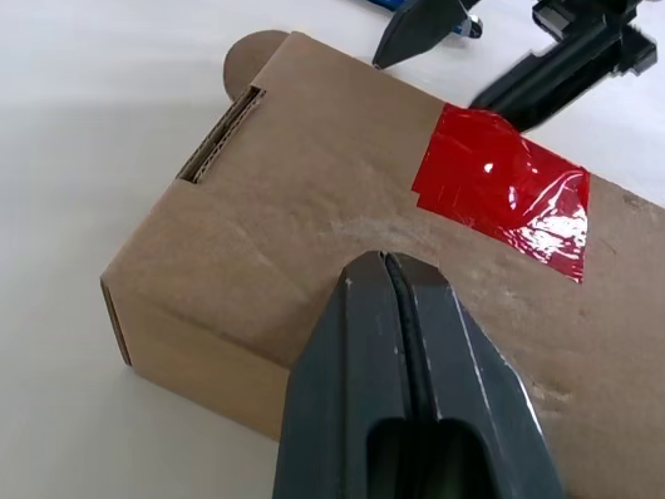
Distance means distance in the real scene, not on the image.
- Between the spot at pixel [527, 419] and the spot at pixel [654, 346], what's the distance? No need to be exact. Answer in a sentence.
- The straight-line distance between the spot at pixel [527, 419] and the spot at pixel [654, 346] is 69 mm.
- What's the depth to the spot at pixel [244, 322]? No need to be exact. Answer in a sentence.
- The estimated depth of the spot at pixel [244, 322] from the camera is 92 mm.
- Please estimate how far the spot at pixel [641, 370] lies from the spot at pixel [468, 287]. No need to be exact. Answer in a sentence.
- distance from the spot at pixel [641, 370] to the spot at pixel [468, 287] is roughly 42 mm
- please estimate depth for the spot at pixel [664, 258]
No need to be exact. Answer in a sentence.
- The spot at pixel [664, 258] lies at roughly 125 mm from the camera.
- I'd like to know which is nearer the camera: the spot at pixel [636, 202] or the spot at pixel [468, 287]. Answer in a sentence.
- Comparing the spot at pixel [636, 202] and the spot at pixel [468, 287], the smaller distance from the camera belongs to the spot at pixel [468, 287].
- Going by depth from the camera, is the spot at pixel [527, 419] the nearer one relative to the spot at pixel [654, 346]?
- Yes
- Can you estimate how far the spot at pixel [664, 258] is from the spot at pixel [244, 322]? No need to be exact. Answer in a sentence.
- As the crow flies, the spot at pixel [244, 322] to the spot at pixel [664, 258] is 109 mm.
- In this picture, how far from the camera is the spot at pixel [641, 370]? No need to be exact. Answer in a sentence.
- The scene depth at the spot at pixel [641, 370] is 105 mm.
